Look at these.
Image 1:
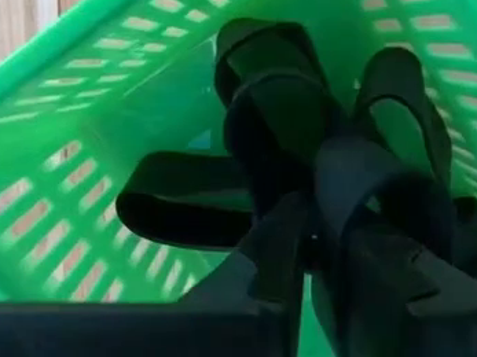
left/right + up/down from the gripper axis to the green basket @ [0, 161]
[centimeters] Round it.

left by 7cm, then up by 2cm

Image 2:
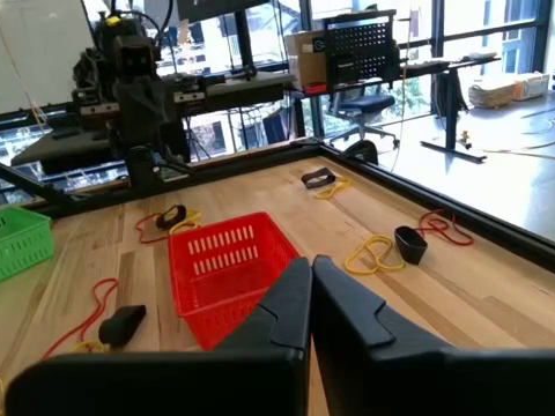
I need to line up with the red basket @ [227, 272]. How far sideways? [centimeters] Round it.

left by 7cm

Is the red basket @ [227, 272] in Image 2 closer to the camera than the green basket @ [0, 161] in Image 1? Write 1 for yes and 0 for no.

0

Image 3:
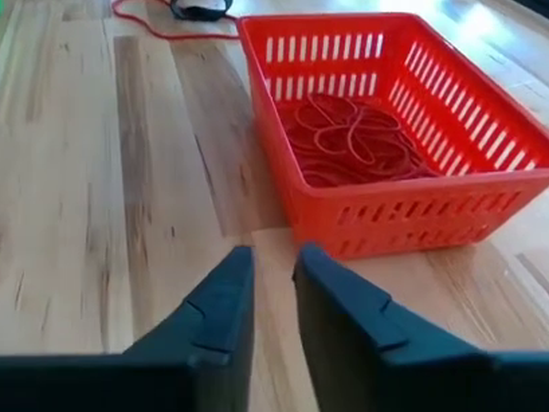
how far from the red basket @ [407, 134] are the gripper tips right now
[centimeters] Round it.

18cm

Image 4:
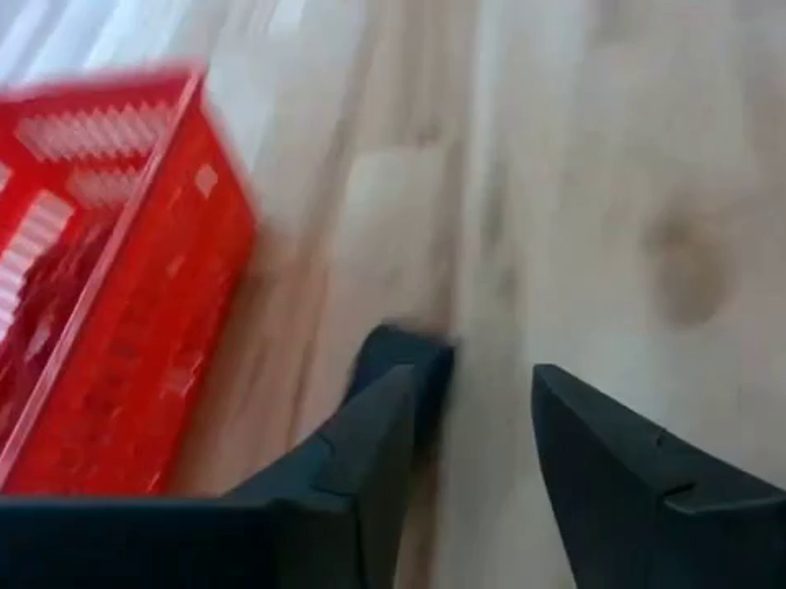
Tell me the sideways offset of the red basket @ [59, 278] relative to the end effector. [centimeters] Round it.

left by 15cm

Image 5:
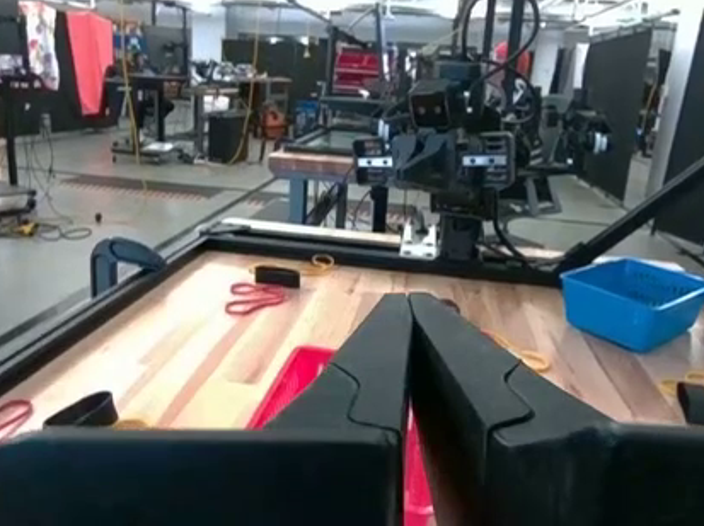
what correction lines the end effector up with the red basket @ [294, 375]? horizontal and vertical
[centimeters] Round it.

left by 6cm, then down by 18cm

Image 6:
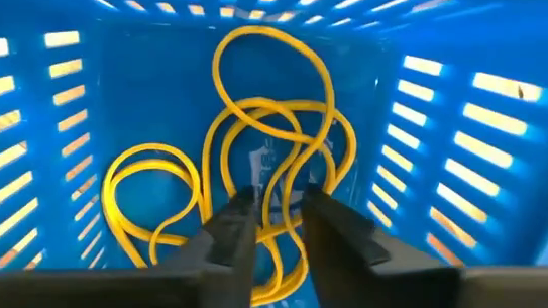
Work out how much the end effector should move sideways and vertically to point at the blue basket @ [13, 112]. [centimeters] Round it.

left by 6cm, then up by 4cm

